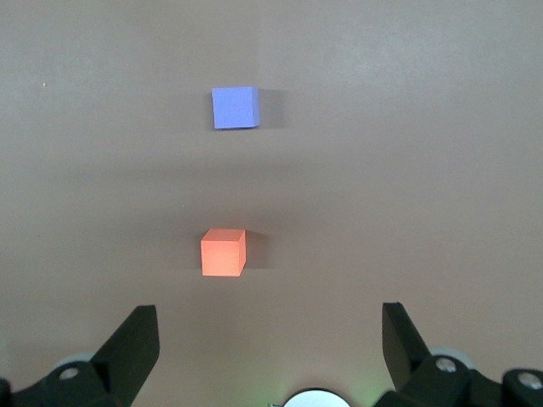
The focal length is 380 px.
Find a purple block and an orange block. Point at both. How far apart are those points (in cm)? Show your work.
Purple block: at (235, 108), depth ≈ 57.6 cm
Orange block: at (224, 252), depth ≈ 62.3 cm
Gap across the image ≈ 22.9 cm
Depth gap = 62.3 − 57.6 = 4.7 cm
Total distance = √(gap across the image² + depth gap²) = √(22.9² + 4.7²) = 23.4 cm
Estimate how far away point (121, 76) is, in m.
0.634
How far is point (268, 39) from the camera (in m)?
0.605
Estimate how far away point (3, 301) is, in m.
0.733
